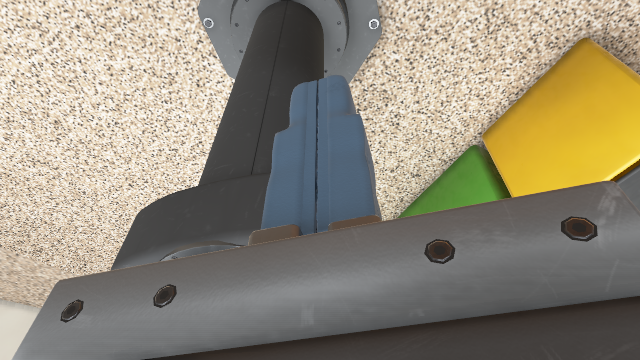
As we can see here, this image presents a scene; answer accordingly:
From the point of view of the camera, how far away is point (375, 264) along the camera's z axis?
0.209ft

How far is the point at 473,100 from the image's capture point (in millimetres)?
1200

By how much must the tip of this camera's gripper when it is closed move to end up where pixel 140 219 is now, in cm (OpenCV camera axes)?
(-19.1, 7.3, 25.3)

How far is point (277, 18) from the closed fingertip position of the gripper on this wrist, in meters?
0.712

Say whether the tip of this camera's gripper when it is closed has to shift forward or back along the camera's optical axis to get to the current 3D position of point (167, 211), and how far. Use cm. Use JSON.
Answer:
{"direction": "forward", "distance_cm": 23.4}

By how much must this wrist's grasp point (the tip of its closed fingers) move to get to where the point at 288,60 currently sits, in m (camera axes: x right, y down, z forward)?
(-0.056, -0.172, 0.501)

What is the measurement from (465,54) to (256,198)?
0.956 meters

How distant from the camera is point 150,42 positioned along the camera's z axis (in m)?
1.081

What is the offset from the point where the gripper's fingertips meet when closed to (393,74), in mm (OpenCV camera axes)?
(217, -283, 991)

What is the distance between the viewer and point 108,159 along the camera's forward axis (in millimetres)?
1370

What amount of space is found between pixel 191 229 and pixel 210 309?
0.302m

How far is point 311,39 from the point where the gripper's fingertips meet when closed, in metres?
0.668

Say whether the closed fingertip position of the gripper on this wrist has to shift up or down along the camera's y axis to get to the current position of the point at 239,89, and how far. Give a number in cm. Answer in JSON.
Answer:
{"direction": "up", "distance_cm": 11.1}

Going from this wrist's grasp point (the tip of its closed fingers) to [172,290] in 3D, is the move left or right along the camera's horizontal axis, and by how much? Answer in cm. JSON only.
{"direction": "left", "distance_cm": 3.0}

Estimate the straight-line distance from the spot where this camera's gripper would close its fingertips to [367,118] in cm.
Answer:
111.9

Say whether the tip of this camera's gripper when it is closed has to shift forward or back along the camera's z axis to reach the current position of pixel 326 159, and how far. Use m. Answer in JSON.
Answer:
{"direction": "back", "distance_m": 0.043}

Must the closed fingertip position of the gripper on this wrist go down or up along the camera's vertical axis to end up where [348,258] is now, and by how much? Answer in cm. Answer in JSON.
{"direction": "down", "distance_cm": 4.5}

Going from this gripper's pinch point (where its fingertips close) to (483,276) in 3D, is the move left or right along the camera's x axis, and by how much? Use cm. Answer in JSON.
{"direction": "right", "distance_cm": 2.3}

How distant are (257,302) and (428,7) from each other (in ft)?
3.614

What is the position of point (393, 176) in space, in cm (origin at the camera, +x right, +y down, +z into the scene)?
(27.2, -1.3, 141.7)
